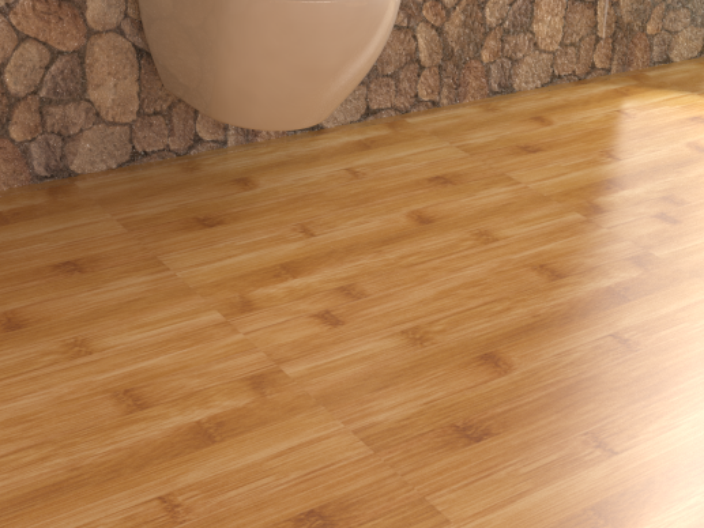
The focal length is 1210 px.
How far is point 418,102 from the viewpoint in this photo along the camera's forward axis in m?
2.96

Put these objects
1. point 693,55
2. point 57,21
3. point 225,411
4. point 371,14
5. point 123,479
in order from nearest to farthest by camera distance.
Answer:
point 123,479, point 225,411, point 371,14, point 57,21, point 693,55

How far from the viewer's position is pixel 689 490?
1.66 m

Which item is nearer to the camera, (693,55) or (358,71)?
(358,71)

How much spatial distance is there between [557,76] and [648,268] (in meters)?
1.05

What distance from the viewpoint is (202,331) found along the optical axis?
2.02m

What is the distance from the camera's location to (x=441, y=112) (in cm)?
301

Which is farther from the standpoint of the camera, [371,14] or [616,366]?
[371,14]

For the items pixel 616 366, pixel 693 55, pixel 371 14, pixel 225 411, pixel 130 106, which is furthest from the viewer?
pixel 693 55

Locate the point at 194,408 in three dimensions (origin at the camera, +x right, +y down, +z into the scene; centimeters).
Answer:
(-23, 21, 181)

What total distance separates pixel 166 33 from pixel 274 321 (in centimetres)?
67

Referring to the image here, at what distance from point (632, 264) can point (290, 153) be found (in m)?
0.84

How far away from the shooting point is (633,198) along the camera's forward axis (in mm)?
2573

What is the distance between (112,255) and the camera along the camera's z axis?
2.25 meters

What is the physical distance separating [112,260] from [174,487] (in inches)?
27.1

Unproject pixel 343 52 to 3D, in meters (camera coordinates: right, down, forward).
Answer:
(-0.01, -0.38, 2.18)

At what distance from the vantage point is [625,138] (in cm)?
290

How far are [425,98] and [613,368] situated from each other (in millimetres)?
1194

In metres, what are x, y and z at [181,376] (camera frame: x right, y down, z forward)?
(-0.26, 0.17, 1.89)

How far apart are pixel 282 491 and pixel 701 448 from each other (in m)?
0.62

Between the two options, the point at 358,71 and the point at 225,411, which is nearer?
the point at 225,411

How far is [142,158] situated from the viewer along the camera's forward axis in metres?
2.60

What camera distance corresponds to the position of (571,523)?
1596 millimetres
